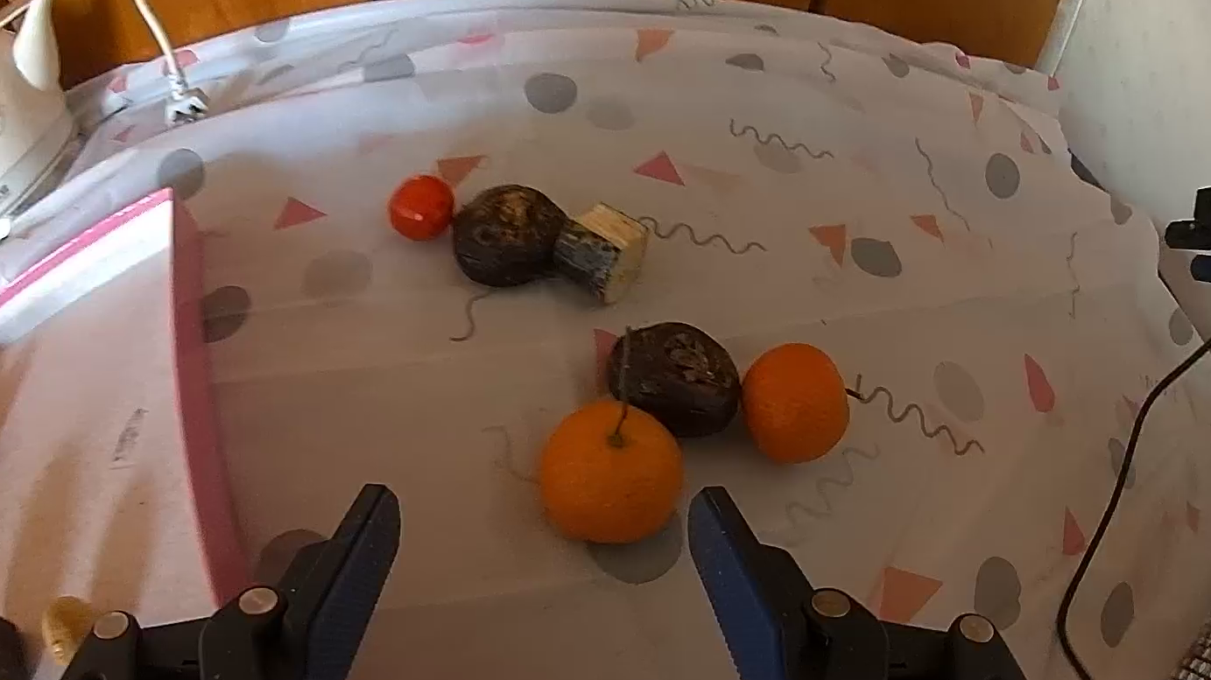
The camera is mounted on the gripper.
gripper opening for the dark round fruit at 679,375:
3.7 centimetres
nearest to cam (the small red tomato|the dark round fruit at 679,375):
the dark round fruit
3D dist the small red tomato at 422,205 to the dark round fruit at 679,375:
12.3 centimetres
